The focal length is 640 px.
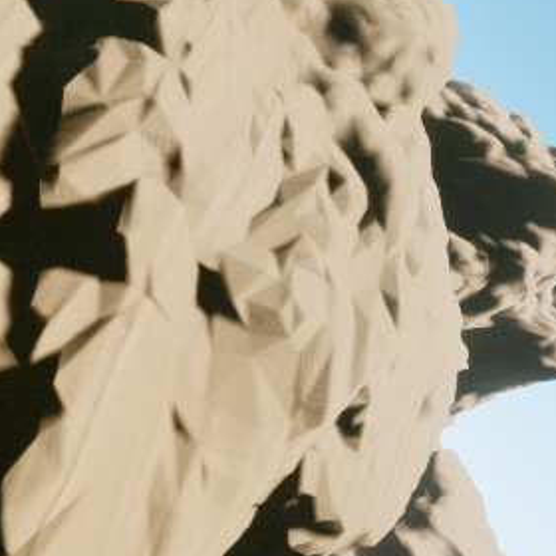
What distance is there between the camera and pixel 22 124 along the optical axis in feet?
47.2

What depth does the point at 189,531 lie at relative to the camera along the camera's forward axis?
13.7 m

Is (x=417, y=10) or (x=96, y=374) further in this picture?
(x=417, y=10)

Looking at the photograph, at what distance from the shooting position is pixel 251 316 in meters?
16.2

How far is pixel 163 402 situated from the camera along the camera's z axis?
14.4 metres

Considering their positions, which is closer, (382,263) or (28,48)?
(28,48)

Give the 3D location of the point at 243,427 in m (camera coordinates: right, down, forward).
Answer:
(-0.64, 3.26, 15.14)

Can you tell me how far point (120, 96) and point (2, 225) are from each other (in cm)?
378

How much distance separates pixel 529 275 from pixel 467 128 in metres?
10.0

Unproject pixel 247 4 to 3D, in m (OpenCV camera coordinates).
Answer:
(-1.01, -9.52, 21.45)

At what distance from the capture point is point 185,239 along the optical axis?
51.5 ft

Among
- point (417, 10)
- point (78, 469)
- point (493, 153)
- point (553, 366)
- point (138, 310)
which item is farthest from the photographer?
point (553, 366)

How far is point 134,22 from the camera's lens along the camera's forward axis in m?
16.1

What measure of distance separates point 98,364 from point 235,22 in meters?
11.1

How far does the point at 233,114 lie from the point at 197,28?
2470 millimetres

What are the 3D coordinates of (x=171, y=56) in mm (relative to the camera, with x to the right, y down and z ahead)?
(-2613, -5673, 16137)

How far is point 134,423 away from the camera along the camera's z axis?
13699 millimetres

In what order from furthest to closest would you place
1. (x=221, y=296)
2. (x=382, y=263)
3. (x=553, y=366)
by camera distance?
(x=553, y=366), (x=382, y=263), (x=221, y=296)

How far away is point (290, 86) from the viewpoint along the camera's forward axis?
20788 millimetres

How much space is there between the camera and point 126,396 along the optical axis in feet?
45.1

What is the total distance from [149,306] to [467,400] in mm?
44272

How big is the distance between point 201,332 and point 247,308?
1.28 meters

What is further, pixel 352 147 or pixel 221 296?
pixel 352 147
